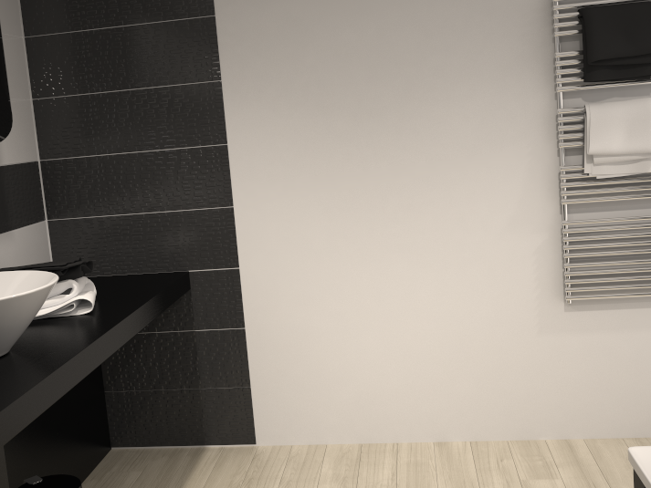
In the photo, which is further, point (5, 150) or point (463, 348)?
point (463, 348)

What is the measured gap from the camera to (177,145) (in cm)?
358

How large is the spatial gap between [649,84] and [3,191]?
269 cm

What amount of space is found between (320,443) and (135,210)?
1.37 m

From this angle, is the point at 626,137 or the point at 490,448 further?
the point at 490,448

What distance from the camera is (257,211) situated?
11.8ft

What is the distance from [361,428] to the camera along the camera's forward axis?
372 centimetres

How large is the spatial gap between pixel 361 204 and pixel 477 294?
634 millimetres

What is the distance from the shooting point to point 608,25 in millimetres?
3231

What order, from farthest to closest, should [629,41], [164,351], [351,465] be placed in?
[164,351], [351,465], [629,41]

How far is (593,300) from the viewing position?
3.53 m

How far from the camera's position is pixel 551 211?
3.48m

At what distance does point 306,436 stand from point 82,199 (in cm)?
150

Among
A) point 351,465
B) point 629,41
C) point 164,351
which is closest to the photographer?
point 629,41

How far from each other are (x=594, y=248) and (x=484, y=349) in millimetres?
634

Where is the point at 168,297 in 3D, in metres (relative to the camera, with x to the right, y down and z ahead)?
(-0.65, 0.22, 3.33)

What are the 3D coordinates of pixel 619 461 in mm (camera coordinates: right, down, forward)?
(1187, 880, 3389)

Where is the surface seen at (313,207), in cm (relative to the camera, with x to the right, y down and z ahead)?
(-5, -16, 357)

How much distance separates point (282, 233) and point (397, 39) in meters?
0.97

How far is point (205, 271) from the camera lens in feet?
12.0

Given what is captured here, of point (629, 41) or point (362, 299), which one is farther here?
point (362, 299)

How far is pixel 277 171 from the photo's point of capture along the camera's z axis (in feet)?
11.7

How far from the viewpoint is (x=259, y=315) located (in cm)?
367
